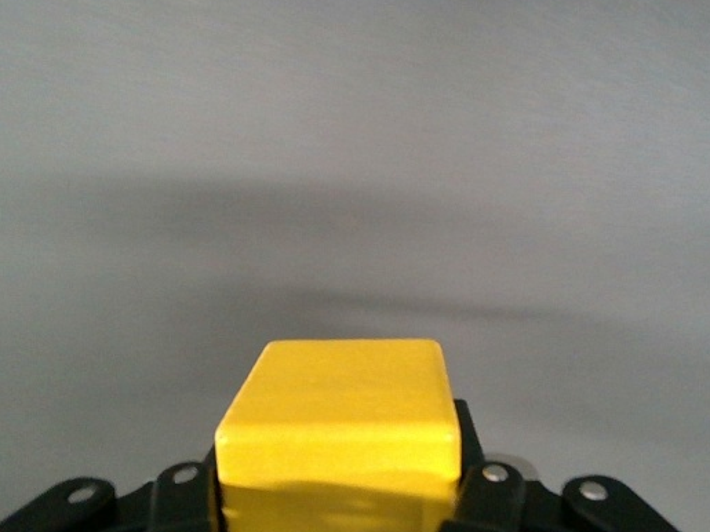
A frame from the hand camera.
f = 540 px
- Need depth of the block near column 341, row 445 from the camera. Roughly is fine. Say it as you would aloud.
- Eleven centimetres
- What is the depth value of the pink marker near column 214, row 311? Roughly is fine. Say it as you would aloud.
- No pink marker in this image
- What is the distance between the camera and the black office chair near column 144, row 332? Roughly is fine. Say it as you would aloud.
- Black office chair not visible
